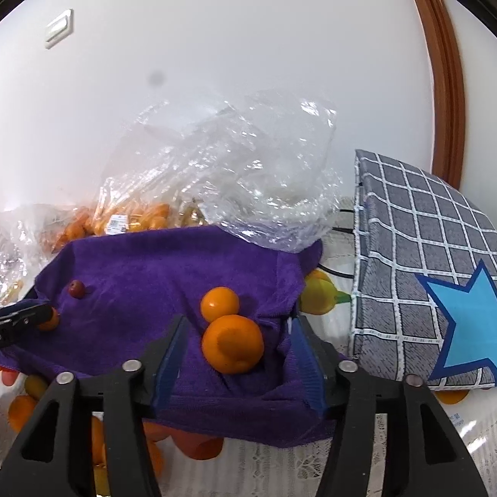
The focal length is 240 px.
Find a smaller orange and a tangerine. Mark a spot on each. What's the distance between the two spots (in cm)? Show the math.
Smaller orange: pixel (220, 303), depth ~ 18.7 cm
Tangerine: pixel (232, 343), depth ~ 14.5 cm
Difference across the image ~ 2.2 cm
Depth difference = 18.7 - 14.5 = 4.2 cm
Straight-line distance = sqrt(difference across the image**2 + depth difference**2) = sqrt(2.2**2 + 4.2**2) = 4.7 cm
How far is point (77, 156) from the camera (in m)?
0.396
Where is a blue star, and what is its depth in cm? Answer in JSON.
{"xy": [441, 286], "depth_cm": 16.7}
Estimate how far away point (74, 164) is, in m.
0.406
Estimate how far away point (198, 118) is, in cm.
35.9
